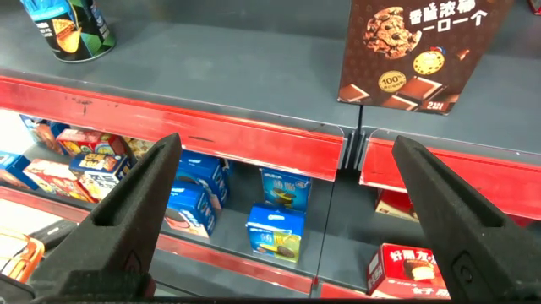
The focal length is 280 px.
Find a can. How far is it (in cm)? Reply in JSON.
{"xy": [68, 19], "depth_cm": 28.1}
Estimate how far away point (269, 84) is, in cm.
26.9
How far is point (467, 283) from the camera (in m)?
0.08
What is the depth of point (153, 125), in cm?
27.6
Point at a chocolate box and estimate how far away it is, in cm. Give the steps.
Position in the image: (418, 43)
Endpoints: (346, 45), (480, 57)
Size in the image = √((480 − 346)² + (57 − 45)²) = 135 px
Real size ≈ 8.9 cm
Depth = focal length × real size / size in the image = 280 × 8.9 / 135 = 18.5 cm
